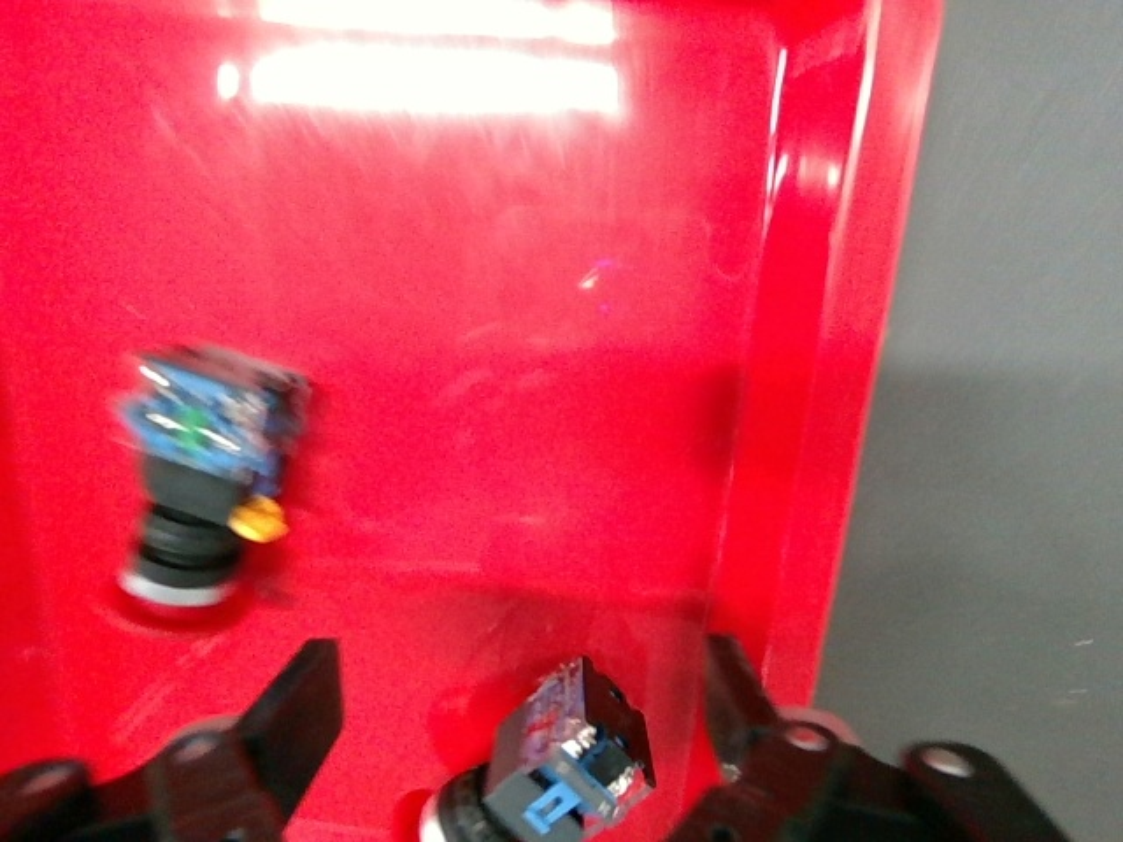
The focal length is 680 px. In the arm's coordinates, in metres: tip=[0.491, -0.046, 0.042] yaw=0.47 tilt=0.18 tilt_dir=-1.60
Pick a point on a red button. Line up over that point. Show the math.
Red button: pixel (562, 763)
Spot straight below the gripper: (545, 597)
Offset right in the picture ≈ 0.008 m
Offset up in the picture ≈ -0.024 m
Picture right, in the arm's axes = (cos(yaw), sin(yaw)) = (cos(0.47), sin(0.47)) = (0.892, 0.453)
Picture up, in the arm's axes = (-sin(yaw), cos(yaw)) = (-0.453, 0.892)
Move = offset right · picture right + offset up · picture up = 0.008 · (0.892, 0.453) + (-0.024) · (-0.453, 0.892) = (0.018, -0.018) m
Goal = tip + move = (0.491, -0.046) + (0.018, -0.018) = (0.509, -0.064) m
Distance to move = √(0.018² + (-0.018)²) = 0.025 m
Lined up before moving (within 0.02 m)? 0.025 ≥ 0.02, so no
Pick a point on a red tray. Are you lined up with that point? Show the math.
Red tray: pixel (529, 264)
Spot straight below the gripper: (545, 597)
Offset right in the picture ≈ -0.003 m
Offset up in the picture ≈ 0.099 m
Picture right, in the arm's axes = (cos(yaw), sin(yaw)) = (cos(0.47), sin(0.47)) = (0.892, 0.453)
Picture up, in the arm's axes = (-sin(yaw), cos(yaw)) = (-0.453, 0.892)
Move = offset right · picture right + offset up · picture up = -0.003 · (0.892, 0.453) + 0.099 · (-0.453, 0.892) = (-0.048, 0.087) m
Goal = tip + move = (0.491, -0.046) + (-0.048, 0.087) = (0.443, 0.041) m
Distance to move = √((-0.048)² + 0.087²) = 0.099 m
Lined up (within 0.02 m)? 0.099 ≥ 0.02, so no
